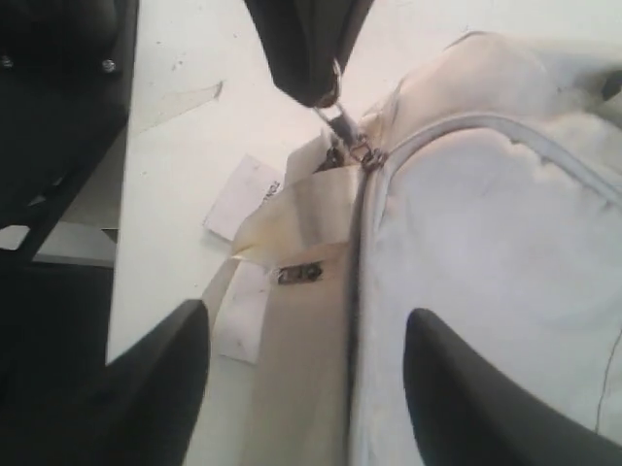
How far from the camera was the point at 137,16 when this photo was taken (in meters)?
0.411

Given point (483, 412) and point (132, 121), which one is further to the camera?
point (132, 121)

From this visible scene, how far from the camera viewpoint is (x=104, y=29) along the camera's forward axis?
380 mm

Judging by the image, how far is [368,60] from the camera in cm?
43.9

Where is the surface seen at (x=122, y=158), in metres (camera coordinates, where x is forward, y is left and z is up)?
(0.402, 0.157, 0.045)

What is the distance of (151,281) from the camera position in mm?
353

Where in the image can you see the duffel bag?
[485,242]

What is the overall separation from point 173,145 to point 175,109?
0.032m

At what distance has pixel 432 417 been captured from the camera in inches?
3.87

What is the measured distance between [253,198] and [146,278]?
10.0 cm

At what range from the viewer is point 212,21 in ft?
1.396

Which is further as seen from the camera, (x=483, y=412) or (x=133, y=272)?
(x=133, y=272)

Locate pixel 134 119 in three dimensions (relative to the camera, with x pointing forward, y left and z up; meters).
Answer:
(0.389, 0.142, 0.075)

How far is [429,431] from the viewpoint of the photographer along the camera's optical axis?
3.96 inches

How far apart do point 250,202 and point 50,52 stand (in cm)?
19.7

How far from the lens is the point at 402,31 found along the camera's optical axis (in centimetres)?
45.4

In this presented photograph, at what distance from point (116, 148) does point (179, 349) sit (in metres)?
0.350

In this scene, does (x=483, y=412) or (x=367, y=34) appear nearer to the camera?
(x=483, y=412)
